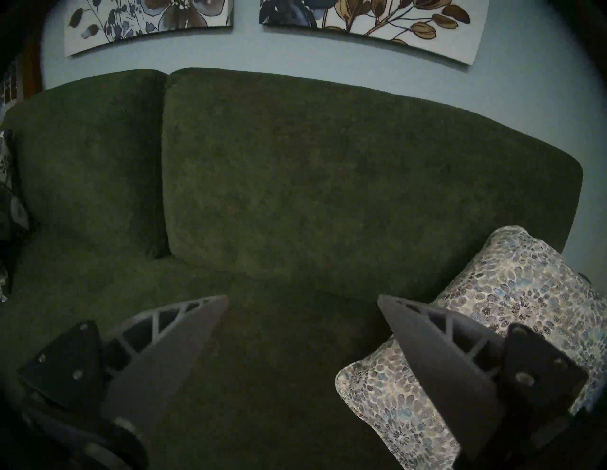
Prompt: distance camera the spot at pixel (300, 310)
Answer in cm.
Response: About 50.7 cm

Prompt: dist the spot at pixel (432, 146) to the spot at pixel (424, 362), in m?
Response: About 0.424 m

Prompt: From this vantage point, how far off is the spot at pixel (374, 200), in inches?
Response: About 16.7 in

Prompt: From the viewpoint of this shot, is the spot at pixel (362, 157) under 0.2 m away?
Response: Nope

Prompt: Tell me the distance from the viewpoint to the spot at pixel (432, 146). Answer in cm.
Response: About 39.2 cm

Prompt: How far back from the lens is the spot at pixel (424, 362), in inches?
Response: About 3.0 in

